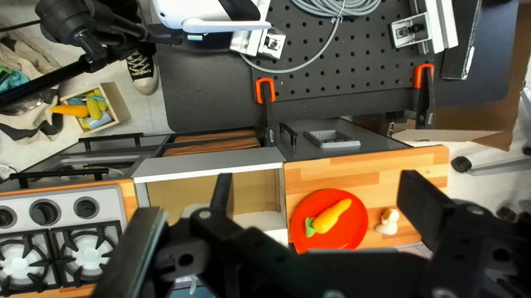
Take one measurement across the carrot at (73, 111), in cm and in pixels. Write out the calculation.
Actual span ≈ 13.1 cm
Edge pixels: (51, 111), (88, 111)
Apparent span = 88 − 51 = 37 px
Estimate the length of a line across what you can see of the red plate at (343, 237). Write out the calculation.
Actual span ≈ 18.9 cm
Edge pixels: (291, 223), (367, 216)
Apparent span = √((367 − 291)² + (223 − 216)²) = 76 px
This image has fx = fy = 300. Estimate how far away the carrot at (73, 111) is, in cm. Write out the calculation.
Distance from the camera = focal length × actual span / apparent span = 300 × 13.1 / 37 = 106.2 cm
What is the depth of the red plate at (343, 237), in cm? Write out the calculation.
Distance from the camera = focal length × actual span / apparent span = 300 × 18.9 / 76 = 74.6 cm
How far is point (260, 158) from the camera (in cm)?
76.6
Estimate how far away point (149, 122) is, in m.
1.196
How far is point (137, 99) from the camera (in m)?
1.168
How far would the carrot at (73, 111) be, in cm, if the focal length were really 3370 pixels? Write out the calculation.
Distance from the camera = focal length × actual span / apparent span = 3370 × 13.1 / 37 = 1193.2 cm
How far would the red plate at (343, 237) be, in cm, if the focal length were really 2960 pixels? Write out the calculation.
Distance from the camera = focal length × actual span / apparent span = 2960 × 18.9 / 76 = 736.1 cm
